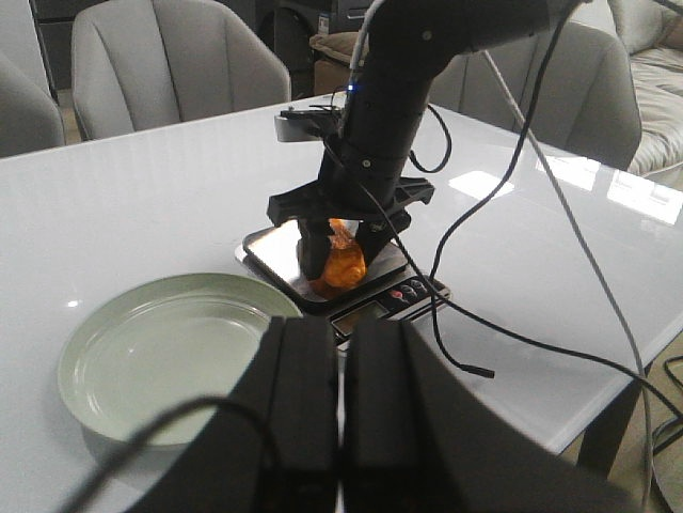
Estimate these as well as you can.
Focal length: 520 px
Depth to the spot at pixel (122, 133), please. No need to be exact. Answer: The spot at pixel (122, 133) sits about 45 in away.
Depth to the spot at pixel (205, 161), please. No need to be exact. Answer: The spot at pixel (205, 161) sits about 32 in away.
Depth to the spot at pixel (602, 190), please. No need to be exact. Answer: The spot at pixel (602, 190) sits about 31 in away.
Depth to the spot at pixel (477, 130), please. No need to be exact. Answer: The spot at pixel (477, 130) sits about 39 in away.
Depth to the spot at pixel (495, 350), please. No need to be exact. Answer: The spot at pixel (495, 350) sits about 19 in away.
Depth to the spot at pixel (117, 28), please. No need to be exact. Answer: The spot at pixel (117, 28) sits about 44 in away.
